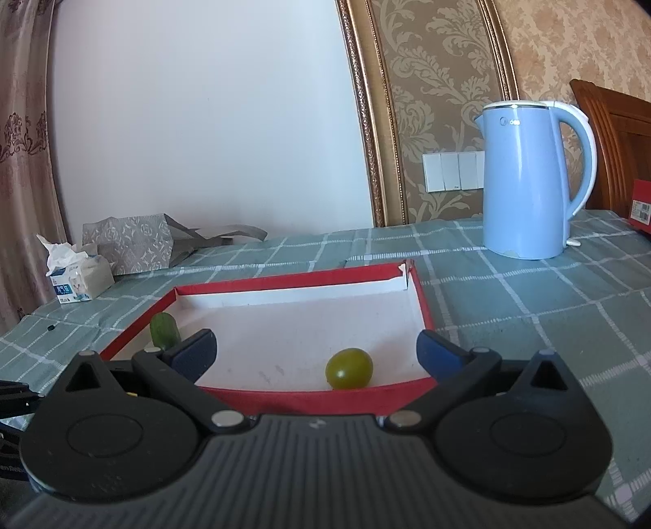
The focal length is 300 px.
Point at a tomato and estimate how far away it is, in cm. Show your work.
Location: (349, 368)
Endpoints: (324, 368), (373, 368)
Span in the image = 373 - 324 = 49 px
Real span ≈ 3.5 cm
Distance from the camera = focal length × real span / span in the image = 300 × 3.5 / 49 = 21.4 cm
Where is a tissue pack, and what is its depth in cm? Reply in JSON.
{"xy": [77, 276], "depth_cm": 47.4}
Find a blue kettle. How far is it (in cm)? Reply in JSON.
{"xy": [533, 179], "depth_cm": 34.0}
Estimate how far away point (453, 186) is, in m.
0.645
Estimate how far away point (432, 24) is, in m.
0.523
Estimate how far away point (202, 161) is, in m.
0.820
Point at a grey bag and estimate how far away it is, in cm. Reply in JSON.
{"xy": [130, 244], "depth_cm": 58.6}
